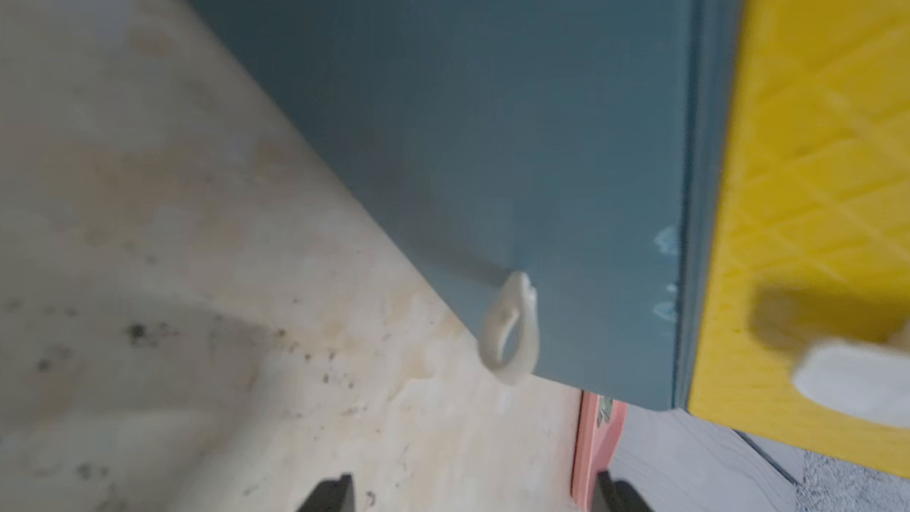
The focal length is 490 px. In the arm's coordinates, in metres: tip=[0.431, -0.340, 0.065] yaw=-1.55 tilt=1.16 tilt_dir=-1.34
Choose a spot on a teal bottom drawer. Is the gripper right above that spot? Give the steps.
Teal bottom drawer: at (464, 59)
Going straight down, the gripper lands at: (299, 431)
Gap right in the picture ≈ -0.011 m, after correcting for the viewing angle (in raw pixels, the point is right of the landing spot)
Gap up in the picture ≈ 0.075 m
Picture right, in the arm's axes = (cos(yaw), sin(yaw)) = (cos(-1.55), sin(-1.55)) = (0.021, -1.000)
Picture up, in the arm's axes = (-sin(yaw), cos(yaw)) = (1.000, 0.021)
Move = gap right · picture right + gap up · picture up = -0.011 · (0.021, -1.000) + 0.075 · (1.000, 0.021) = (0.075, 0.013) m
New position = tip + move = (0.431, -0.340) + (0.075, 0.013) = (0.506, -0.327) m
Length of the move = √(0.075² + 0.013²) = 0.076 m
Lined up (within 0.02 m)? 0.076 ≥ 0.02, so no
